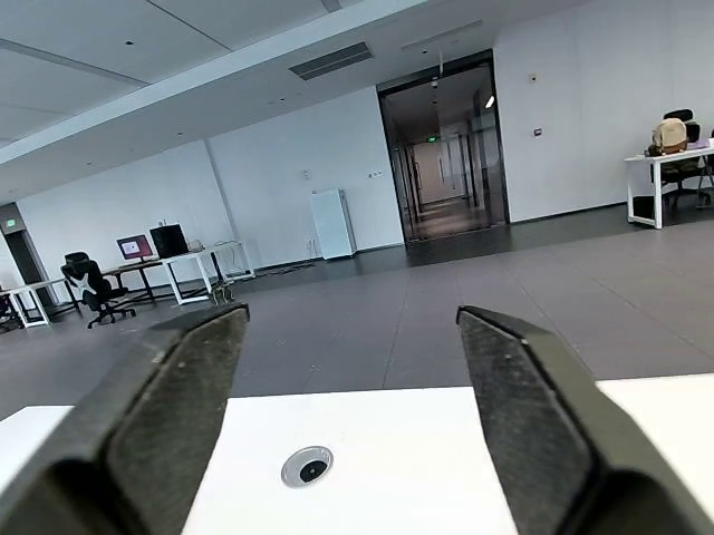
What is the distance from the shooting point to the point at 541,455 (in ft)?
0.204

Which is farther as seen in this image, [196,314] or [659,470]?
[196,314]

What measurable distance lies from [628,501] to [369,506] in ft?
0.994

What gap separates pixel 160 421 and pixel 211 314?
2.7 centimetres

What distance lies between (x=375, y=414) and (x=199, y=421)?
37.8 cm

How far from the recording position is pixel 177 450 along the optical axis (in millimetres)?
68

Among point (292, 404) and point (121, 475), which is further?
point (292, 404)

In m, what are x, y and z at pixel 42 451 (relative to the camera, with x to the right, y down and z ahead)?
(-0.046, 0.024, 0.049)

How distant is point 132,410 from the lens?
0.186 ft

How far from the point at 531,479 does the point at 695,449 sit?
1.145 feet

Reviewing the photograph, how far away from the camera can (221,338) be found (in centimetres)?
8.4

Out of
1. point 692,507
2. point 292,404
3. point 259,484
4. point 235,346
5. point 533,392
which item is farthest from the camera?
point 292,404

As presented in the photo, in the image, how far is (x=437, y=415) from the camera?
1.304ft

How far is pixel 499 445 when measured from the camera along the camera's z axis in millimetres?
78

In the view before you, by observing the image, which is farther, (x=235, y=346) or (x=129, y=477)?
(x=235, y=346)

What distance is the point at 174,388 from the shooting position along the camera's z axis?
6.7cm

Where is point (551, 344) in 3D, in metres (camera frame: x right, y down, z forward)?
(0.040, 0.012, 0.070)

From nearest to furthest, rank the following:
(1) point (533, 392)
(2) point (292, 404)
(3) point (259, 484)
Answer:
(1) point (533, 392) < (3) point (259, 484) < (2) point (292, 404)

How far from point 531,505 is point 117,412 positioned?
7.6 centimetres

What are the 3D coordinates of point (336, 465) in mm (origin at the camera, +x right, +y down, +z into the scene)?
(-20, 187, 356)

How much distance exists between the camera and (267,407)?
19.37 inches

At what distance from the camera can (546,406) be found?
61 millimetres

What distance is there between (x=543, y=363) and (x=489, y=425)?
27mm
